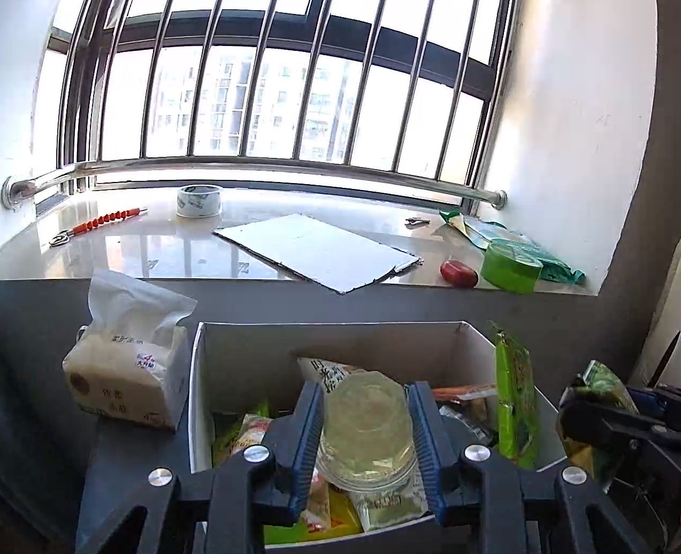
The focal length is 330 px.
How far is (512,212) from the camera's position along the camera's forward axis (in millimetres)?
867

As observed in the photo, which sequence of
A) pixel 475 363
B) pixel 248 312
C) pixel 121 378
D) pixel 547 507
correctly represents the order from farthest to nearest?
pixel 248 312
pixel 475 363
pixel 121 378
pixel 547 507

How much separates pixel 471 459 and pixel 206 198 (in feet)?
2.017

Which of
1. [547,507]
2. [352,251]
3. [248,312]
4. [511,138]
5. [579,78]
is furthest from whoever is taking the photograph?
[511,138]

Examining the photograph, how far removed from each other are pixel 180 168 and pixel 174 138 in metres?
0.081

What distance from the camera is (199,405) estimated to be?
21.3cm

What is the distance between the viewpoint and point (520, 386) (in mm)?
237

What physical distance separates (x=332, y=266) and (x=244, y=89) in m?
0.530

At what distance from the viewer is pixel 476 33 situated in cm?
75.4

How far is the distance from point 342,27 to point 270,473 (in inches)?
34.59

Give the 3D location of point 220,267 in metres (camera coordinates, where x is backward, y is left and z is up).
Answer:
(-0.397, 0.151, 0.013)

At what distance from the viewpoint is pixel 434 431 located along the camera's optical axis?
0.276 ft

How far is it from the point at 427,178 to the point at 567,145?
39.9cm

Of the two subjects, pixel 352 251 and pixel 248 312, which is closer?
pixel 248 312

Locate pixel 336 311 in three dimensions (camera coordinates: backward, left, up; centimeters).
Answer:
(-41.3, 0.6, -4.3)

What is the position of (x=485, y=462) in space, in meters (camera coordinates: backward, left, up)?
(-0.069, -0.037, -0.047)

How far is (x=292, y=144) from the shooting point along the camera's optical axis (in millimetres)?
742

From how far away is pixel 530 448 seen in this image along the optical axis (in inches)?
8.74

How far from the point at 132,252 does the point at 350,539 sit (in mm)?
442

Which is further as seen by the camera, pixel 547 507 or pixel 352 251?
pixel 352 251

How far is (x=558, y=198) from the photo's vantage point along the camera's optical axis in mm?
692

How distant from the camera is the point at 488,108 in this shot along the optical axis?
842mm
